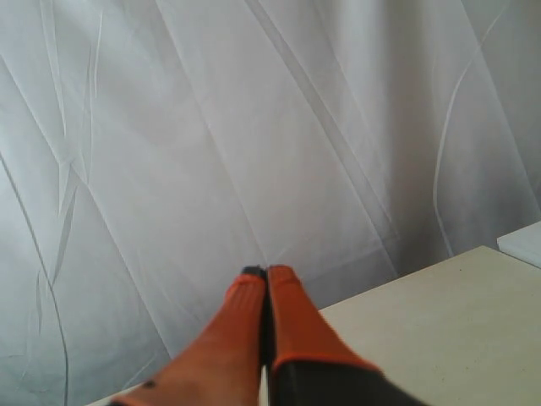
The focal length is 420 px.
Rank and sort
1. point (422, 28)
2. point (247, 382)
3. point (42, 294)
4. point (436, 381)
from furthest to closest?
point (42, 294) > point (422, 28) > point (436, 381) > point (247, 382)

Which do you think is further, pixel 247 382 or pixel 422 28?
pixel 422 28

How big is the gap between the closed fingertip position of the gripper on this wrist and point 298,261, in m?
0.683

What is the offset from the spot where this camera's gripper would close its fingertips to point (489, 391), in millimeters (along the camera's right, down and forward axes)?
(214, 166, 285)

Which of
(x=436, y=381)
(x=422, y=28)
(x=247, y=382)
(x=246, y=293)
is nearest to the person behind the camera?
(x=247, y=382)

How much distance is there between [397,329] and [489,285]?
0.144 m

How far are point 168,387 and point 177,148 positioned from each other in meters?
0.714

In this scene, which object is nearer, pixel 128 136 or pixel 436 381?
pixel 436 381

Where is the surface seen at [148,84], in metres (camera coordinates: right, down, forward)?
(-0.212, -0.178, 0.735)

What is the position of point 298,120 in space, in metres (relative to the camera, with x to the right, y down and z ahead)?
(0.054, -0.118, 0.753)

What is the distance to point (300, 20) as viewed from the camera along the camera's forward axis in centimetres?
72.6

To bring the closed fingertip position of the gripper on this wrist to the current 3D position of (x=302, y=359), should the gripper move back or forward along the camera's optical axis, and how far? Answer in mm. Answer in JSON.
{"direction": "back", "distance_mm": 48}

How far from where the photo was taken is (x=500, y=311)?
0.517 meters

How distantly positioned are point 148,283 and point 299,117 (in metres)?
0.419

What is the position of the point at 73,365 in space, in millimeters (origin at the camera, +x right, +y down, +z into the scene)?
(-374, 346, 808)

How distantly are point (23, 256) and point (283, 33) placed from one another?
0.622 meters

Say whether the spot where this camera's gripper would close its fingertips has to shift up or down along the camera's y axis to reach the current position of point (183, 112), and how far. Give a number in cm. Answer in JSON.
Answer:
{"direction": "up", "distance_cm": 16.2}

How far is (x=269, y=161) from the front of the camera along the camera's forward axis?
762 millimetres

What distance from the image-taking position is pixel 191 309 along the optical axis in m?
0.798

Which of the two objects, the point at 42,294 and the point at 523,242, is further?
the point at 42,294

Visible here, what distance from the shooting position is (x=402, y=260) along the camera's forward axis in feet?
2.624

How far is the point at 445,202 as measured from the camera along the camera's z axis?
78.8 cm

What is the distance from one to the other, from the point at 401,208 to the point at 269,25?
409 millimetres

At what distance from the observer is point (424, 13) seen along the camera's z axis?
0.730 meters

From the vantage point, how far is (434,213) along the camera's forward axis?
0.790 metres

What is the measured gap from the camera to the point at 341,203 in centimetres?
77.9
